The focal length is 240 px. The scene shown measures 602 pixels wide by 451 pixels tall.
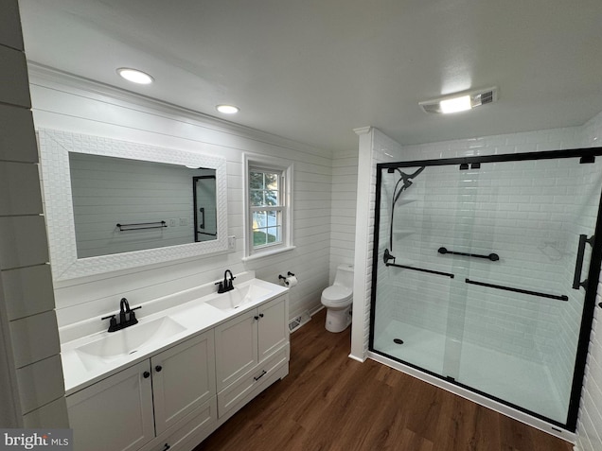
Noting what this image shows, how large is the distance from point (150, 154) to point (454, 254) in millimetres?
3045

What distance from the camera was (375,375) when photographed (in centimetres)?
232

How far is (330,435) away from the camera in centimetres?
172

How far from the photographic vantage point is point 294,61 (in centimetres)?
123

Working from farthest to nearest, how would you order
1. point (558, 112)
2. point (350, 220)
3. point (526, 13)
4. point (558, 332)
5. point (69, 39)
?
1. point (350, 220)
2. point (558, 332)
3. point (558, 112)
4. point (69, 39)
5. point (526, 13)

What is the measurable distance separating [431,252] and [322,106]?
212 cm

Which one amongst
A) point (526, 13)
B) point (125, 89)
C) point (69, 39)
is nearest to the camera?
point (526, 13)

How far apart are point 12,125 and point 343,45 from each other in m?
1.15

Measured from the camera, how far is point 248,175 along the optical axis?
2.38m

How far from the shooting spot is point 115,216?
5.20 ft

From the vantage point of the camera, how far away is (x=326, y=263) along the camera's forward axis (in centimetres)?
367

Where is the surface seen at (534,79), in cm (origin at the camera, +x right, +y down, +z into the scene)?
(129, -81, 135)

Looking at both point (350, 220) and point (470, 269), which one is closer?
point (470, 269)

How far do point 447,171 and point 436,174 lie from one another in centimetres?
11

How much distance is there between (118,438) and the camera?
1267 mm

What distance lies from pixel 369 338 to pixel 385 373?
0.34m

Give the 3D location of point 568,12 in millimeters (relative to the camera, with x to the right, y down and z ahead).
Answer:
(962, -766, 874)

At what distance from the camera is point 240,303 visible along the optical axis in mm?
2249

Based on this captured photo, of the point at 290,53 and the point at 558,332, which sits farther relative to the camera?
the point at 558,332

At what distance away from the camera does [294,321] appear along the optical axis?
10.1 feet

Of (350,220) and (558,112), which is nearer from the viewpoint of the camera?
(558,112)

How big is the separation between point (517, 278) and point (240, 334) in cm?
265

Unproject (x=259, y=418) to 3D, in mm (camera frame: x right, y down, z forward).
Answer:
(-312, 1464, 1847)
